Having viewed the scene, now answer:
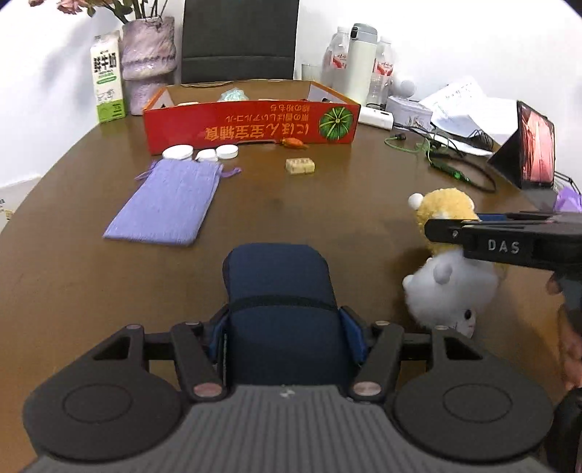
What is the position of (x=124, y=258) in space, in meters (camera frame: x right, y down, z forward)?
(-0.141, 0.013, 0.203)

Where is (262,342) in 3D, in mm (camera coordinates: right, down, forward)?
(-12, 44, 116)

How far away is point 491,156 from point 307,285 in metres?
0.588

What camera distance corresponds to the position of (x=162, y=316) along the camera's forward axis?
0.554 ft

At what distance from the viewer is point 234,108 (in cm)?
33.4

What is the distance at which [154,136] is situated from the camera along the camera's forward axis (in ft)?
1.068

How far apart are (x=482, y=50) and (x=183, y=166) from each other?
101.6cm

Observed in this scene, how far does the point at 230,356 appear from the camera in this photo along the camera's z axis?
11.4cm

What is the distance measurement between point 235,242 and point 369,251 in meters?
0.116

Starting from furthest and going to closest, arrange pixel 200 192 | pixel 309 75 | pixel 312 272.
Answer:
pixel 309 75 > pixel 200 192 > pixel 312 272

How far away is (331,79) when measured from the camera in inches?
24.03

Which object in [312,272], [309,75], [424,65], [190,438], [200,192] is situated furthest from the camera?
[424,65]

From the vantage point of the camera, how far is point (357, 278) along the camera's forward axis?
0.688 ft

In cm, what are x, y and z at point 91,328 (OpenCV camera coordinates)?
(-14.3, 6.1, 15.1)

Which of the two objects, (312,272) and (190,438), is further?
(312,272)

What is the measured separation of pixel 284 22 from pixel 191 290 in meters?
0.576

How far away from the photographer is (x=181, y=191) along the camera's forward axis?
0.271 metres

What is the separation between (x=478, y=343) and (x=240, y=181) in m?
0.291

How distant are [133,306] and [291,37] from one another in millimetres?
590

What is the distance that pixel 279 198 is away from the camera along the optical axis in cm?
28.3

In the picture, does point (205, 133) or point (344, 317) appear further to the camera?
point (205, 133)

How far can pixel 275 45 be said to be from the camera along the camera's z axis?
480 mm

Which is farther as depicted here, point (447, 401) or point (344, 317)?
point (344, 317)
